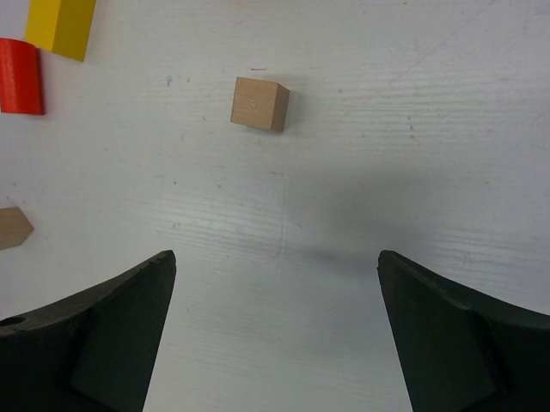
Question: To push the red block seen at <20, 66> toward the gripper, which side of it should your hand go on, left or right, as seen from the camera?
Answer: left

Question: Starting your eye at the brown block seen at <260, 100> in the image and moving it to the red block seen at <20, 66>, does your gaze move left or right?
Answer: left

